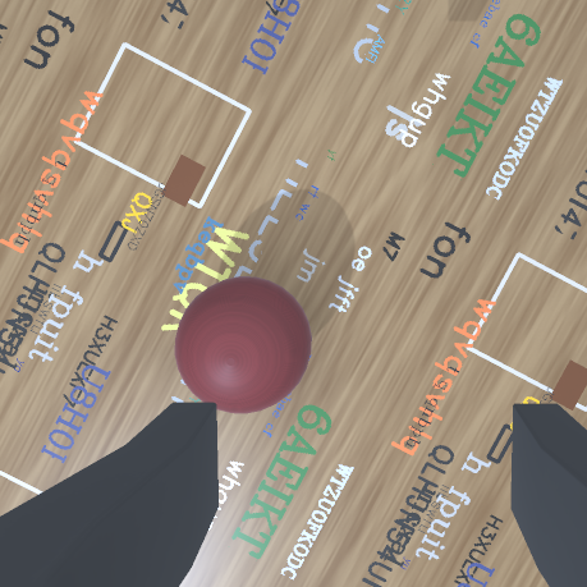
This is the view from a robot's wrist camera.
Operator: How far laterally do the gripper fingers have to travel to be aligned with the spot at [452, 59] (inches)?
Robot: 1.5 in right
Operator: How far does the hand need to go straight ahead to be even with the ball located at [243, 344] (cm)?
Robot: 8.3 cm
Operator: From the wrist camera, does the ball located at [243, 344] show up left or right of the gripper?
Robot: Left
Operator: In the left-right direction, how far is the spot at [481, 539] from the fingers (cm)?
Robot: 5.3 cm right
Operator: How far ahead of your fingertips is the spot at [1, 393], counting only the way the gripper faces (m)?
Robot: 0.133 m
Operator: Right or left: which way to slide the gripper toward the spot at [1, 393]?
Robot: Left
